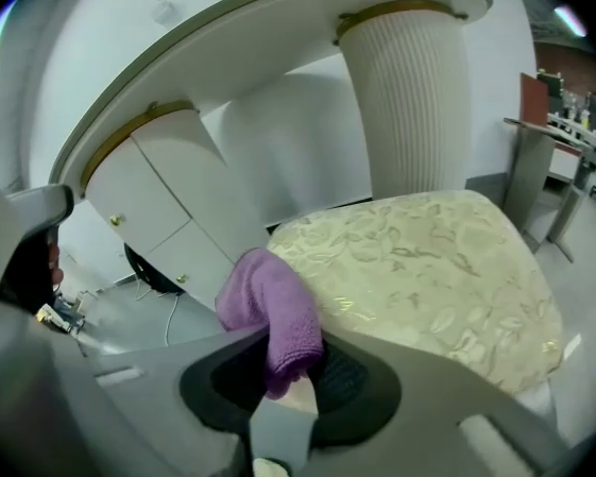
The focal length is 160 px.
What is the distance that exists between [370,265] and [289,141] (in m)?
0.666

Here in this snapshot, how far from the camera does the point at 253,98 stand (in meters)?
0.508

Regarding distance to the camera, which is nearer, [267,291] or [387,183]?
[267,291]

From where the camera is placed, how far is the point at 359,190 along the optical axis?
0.776 m

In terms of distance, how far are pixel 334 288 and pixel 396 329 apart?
0.204 ft

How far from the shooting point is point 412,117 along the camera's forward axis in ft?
0.749

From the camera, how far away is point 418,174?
0.302 metres

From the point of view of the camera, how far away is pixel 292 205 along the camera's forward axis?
0.844 metres

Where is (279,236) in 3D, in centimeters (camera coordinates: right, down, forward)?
(-2.7, -0.3, 23.5)

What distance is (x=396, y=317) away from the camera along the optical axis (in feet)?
0.333

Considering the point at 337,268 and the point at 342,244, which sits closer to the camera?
the point at 337,268

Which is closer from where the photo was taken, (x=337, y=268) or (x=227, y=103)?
(x=337, y=268)

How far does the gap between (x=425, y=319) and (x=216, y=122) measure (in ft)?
2.805

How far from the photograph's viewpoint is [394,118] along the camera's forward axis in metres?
0.254

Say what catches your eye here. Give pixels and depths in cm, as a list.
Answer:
- cloth (270, 303): 10.3 cm
- seat (418, 260): 12.5 cm

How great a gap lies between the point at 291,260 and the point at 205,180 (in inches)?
12.55

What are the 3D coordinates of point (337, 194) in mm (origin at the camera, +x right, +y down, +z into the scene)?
(201, -223, 797)

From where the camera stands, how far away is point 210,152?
1.171 feet
